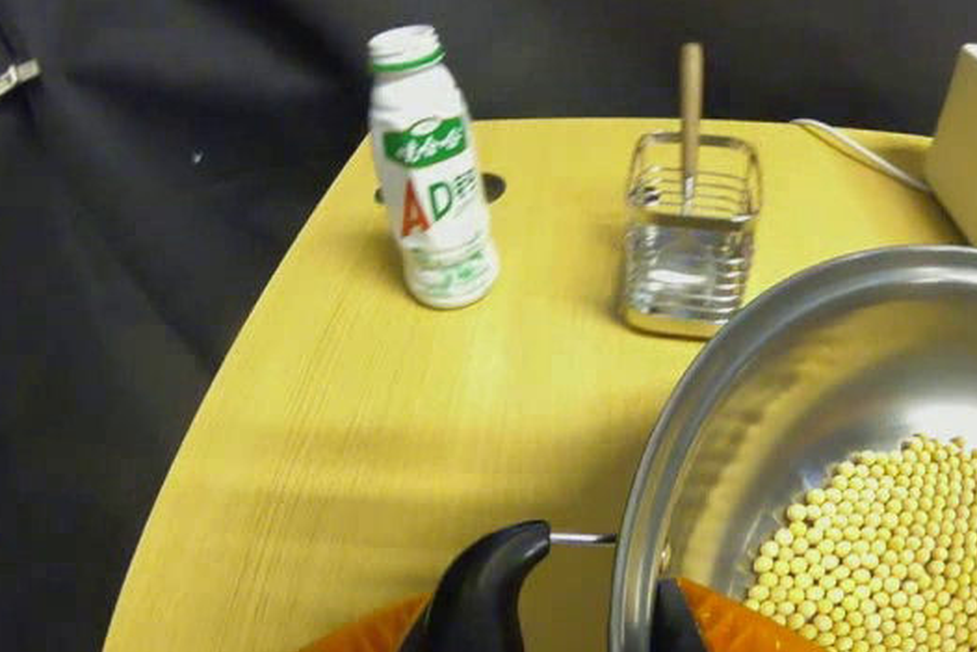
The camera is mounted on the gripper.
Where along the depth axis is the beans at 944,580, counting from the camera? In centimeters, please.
The camera is 16.3 centimeters from the beans at 944,580.

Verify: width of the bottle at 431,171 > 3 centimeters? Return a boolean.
true

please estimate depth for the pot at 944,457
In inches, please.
Estimated at 7.9 inches.

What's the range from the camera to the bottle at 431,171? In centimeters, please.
I'd estimate 32.4 centimeters.

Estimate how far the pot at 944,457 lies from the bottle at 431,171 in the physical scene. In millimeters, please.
It comes to 307 millimeters.

